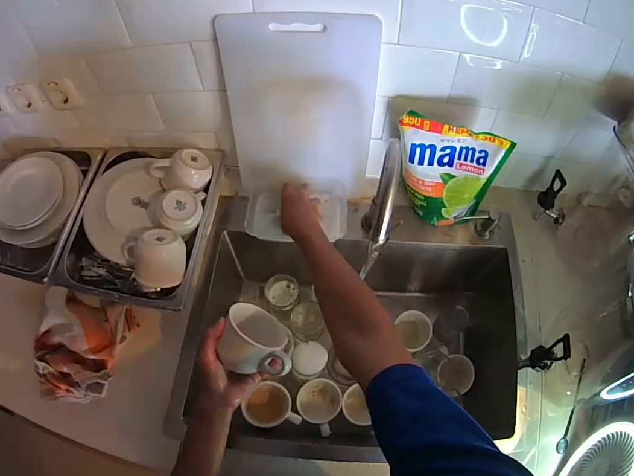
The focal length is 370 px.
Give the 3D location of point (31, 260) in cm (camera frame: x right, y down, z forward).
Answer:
(-61.2, 6.6, 63.4)

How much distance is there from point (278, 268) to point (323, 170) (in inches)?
12.19

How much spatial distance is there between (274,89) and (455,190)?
0.337 metres

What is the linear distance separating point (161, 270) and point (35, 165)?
1.297 ft

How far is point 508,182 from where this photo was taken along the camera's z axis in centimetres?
71.0

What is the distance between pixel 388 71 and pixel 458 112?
0.168m

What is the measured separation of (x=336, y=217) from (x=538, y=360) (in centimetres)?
44.6

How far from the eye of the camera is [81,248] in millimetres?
577

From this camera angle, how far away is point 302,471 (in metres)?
0.469

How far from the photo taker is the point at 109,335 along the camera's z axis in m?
0.517

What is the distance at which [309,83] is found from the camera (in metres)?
0.515

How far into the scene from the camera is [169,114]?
622mm

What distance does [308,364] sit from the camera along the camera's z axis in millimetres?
615

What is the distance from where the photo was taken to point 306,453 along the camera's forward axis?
50.7 centimetres

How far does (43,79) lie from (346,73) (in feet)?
1.799

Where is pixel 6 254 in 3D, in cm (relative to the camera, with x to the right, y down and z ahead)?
(-66.6, 5.5, 60.1)

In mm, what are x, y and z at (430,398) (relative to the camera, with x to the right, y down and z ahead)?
(100, 129, 276)

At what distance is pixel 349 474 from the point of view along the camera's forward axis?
0.466 meters
